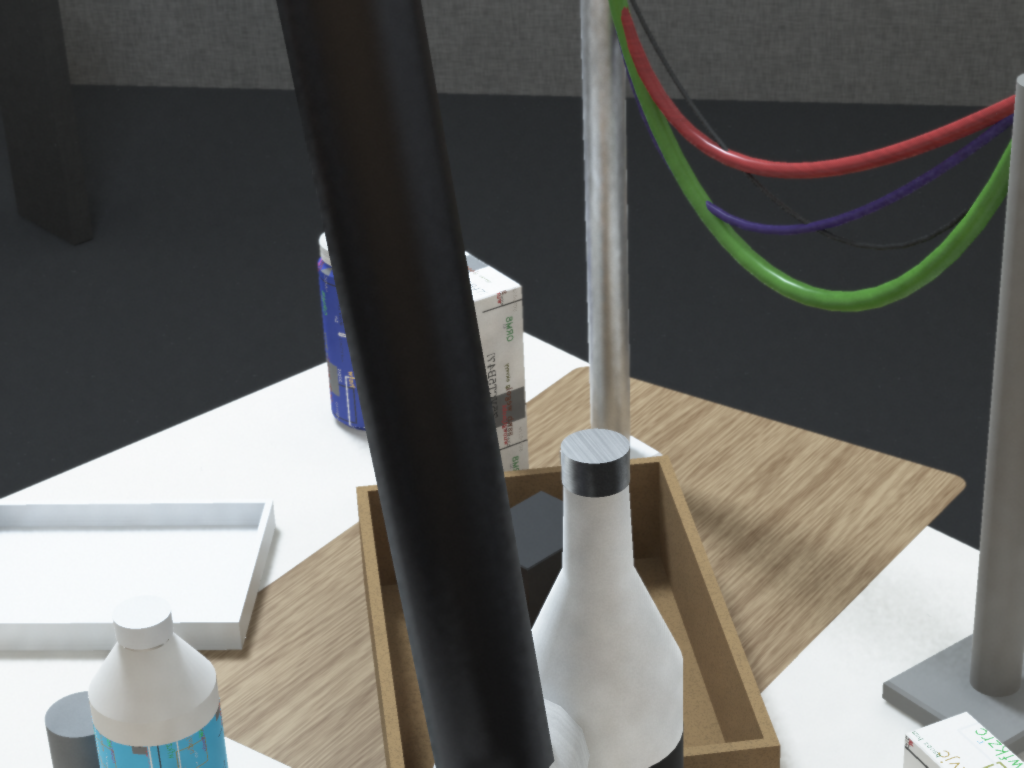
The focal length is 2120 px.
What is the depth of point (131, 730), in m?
1.08
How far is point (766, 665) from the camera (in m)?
1.27
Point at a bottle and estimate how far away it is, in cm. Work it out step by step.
Position in the image: (155, 695)
Opposite edges: (88, 694), (216, 677)
Size in the image = √((216 − 88)² + (694 − 677)²) = 129 px
Real size ≈ 6.6 cm
Distance = focal length × real size ÷ size in the image = 2120 × 6.6 ÷ 129 = 108.5 cm
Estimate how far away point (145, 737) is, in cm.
108.3
